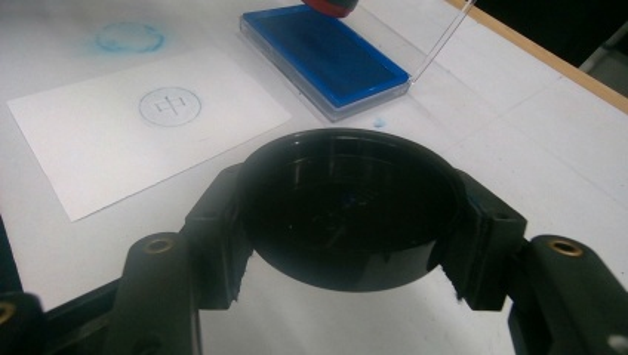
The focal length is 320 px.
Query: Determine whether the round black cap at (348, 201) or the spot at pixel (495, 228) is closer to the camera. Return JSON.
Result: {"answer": "spot at pixel (495, 228)"}
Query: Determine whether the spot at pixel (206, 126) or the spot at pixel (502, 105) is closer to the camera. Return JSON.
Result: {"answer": "spot at pixel (206, 126)"}
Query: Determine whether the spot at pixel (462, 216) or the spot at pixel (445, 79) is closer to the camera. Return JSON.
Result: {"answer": "spot at pixel (462, 216)"}
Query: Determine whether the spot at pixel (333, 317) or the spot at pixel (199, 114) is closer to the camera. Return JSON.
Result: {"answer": "spot at pixel (333, 317)"}
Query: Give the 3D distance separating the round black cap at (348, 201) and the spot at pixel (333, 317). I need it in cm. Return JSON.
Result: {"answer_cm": 6.9}
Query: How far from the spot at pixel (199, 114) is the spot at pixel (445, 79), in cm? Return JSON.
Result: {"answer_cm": 23.0}
